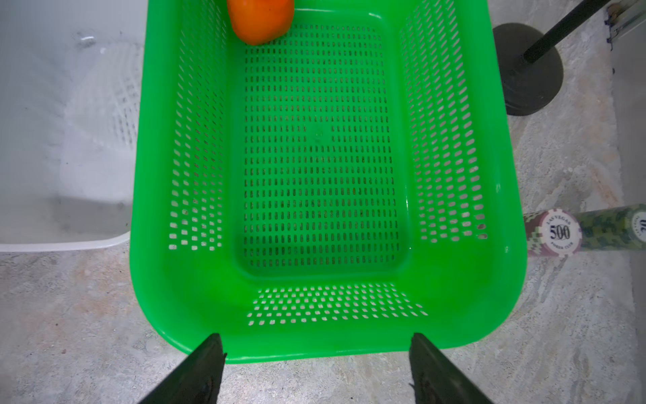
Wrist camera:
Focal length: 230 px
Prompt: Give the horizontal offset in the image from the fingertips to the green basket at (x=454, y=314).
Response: It comes to 9.8 cm right.

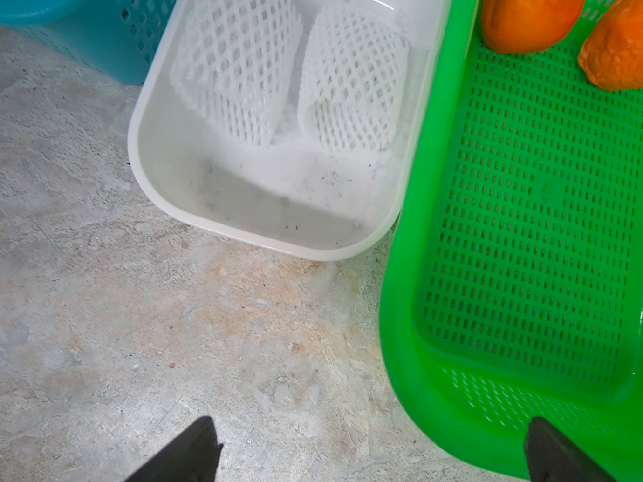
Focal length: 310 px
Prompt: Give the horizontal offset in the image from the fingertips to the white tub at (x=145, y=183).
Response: It comes to 12.6 cm left.

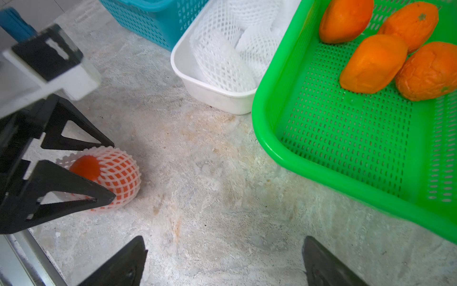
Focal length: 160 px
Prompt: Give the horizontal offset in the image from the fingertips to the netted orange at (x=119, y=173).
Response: It comes to 13.6 cm left.

